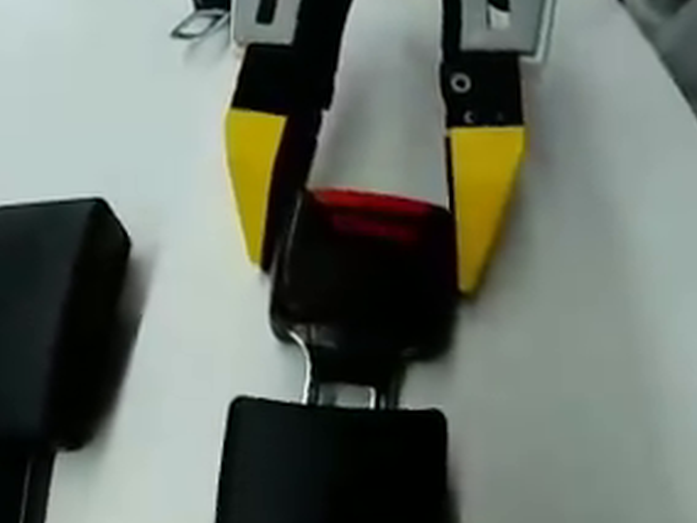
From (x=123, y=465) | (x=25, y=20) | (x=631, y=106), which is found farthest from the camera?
(x=25, y=20)

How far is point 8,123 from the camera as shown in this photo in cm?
21.0

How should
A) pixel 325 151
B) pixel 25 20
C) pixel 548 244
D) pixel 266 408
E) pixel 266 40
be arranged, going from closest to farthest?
pixel 266 408 < pixel 266 40 < pixel 548 244 < pixel 325 151 < pixel 25 20

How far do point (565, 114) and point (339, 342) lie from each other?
0.155m

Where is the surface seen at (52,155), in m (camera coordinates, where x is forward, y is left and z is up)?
(0.195, 0.126, 0.049)

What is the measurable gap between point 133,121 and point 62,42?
0.109m

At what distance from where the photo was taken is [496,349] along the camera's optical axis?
0.149 metres

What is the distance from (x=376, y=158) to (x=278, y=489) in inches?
5.11

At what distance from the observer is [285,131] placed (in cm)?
15.0

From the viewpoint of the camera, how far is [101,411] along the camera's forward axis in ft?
0.442

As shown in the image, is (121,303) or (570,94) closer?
(121,303)

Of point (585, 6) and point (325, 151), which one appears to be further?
point (585, 6)

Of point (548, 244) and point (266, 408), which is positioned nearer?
point (266, 408)

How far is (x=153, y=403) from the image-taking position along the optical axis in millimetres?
137

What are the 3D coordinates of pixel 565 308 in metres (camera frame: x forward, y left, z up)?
(0.158, -0.071, -0.014)

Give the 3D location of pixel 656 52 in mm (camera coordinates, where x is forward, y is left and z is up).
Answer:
(260, -190, 132)

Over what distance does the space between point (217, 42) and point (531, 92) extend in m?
0.153

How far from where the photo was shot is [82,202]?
5.53 inches

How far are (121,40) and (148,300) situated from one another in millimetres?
173

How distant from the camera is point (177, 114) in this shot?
20.7 cm

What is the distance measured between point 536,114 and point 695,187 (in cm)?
8.1

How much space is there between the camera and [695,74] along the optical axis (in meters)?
0.243

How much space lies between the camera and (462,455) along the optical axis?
0.131 meters
